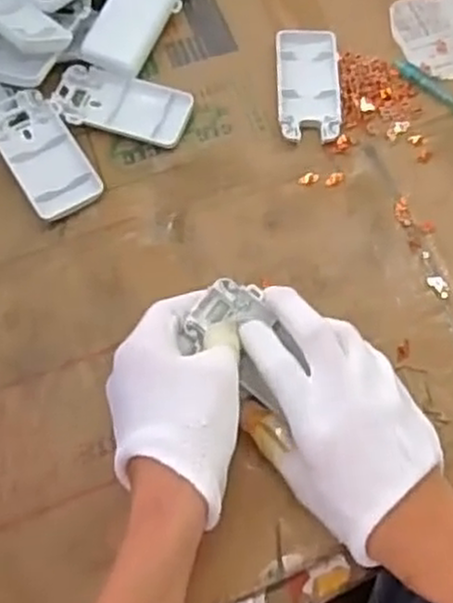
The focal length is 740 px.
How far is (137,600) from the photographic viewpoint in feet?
1.223

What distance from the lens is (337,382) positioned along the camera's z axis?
40.6cm

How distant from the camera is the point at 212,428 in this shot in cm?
39.2

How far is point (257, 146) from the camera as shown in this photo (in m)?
0.516

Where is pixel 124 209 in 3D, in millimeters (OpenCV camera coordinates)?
(-68, -63, 504)

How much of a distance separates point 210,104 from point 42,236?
15.0cm

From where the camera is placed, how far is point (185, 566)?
38.7cm

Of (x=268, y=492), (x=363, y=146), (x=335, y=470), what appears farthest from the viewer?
(x=363, y=146)

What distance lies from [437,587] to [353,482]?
0.076 metres

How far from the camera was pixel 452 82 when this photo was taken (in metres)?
0.531

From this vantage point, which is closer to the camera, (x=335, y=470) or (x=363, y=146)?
(x=335, y=470)

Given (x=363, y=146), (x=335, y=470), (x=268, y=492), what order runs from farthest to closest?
(x=363, y=146) → (x=268, y=492) → (x=335, y=470)

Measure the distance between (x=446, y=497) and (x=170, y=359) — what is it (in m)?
0.169

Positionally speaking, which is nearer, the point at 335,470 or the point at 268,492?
the point at 335,470

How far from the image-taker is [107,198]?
0.505m

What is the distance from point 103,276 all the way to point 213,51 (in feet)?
0.630

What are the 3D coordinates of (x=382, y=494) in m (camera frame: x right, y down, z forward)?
(0.081, 0.097, 0.396)

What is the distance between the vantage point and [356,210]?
49.6 cm

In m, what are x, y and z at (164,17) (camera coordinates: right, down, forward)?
(-0.047, -0.210, 0.526)

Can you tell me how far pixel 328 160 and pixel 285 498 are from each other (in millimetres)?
221

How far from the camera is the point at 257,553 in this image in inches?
17.52

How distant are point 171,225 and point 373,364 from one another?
0.168 metres
